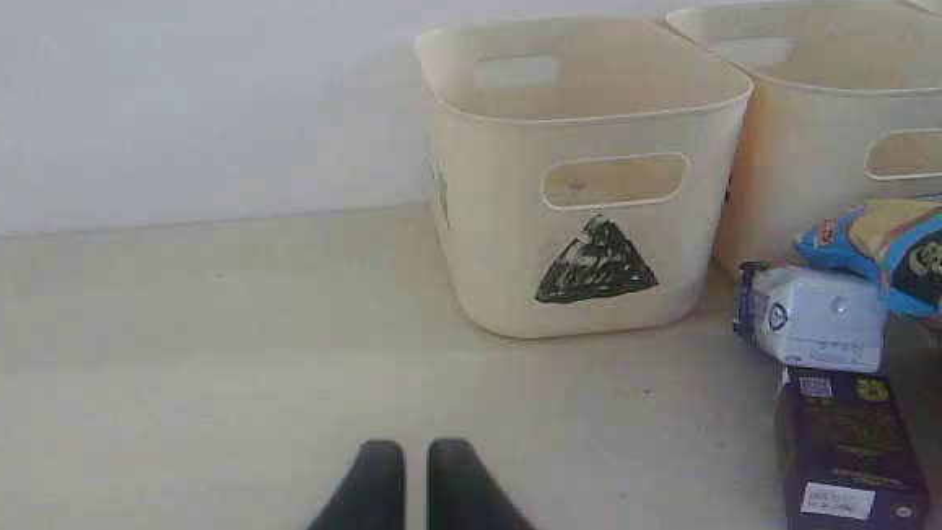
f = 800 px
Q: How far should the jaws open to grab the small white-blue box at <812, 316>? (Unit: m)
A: Approximately 0.046m
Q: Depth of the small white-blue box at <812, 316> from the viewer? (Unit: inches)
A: Approximately 14.9in
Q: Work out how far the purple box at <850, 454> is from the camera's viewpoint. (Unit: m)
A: Approximately 0.344m
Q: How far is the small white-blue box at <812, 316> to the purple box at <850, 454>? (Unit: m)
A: Approximately 0.069m
